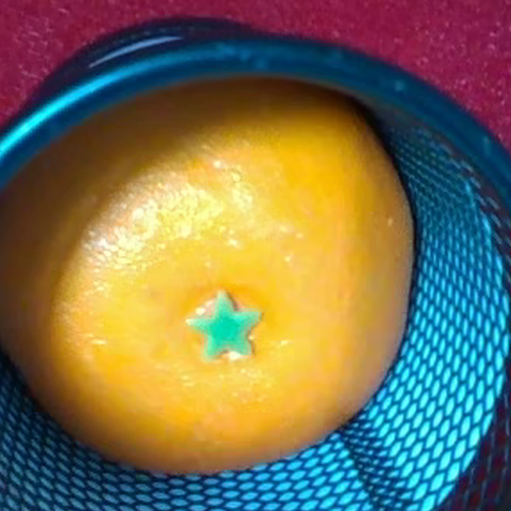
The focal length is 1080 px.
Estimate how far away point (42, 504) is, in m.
0.165
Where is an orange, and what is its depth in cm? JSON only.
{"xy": [196, 262], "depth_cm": 16.3}
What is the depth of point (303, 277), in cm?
16.6
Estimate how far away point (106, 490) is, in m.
0.175
